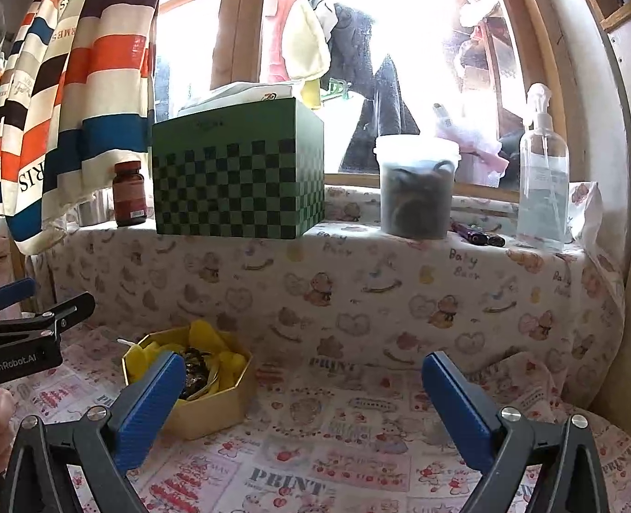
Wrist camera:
Please tell me whether pixel column 266, row 216 or pixel column 358, row 191 is farther from the camera.
Given pixel column 266, row 216 and pixel column 358, row 191, the farther one from the lens is pixel column 358, row 191.
farther from camera: pixel column 228, row 255 than pixel column 213, row 505?
yep
Find which of pixel column 338, row 233 and pixel column 144, row 398 lies farther from the camera.
When pixel column 338, row 233 and pixel column 144, row 398 are compared by camera distance, the farther is pixel column 338, row 233.
Distance, pixel column 228, row 255 to pixel column 266, row 216 (centimeters)?
Taking depth into account, pixel column 228, row 255 and pixel column 266, row 216 are 7.7 cm apart.
How much distance separates the camera from pixel column 337, row 135 (centimeters)?
The distance between the lens and pixel column 337, row 135 is 74.7 cm.
Next, the distance between pixel column 337, row 135 and pixel column 213, row 505. Report lengths in centimeters.
The segment joining pixel column 337, row 135 and pixel column 213, row 505 has a length of 81.1 cm.
How far is pixel column 358, row 191 from pixel column 338, row 233 (centimeters)?
A straight line from pixel column 358, row 191 to pixel column 338, row 233 would be 11.5 cm long.
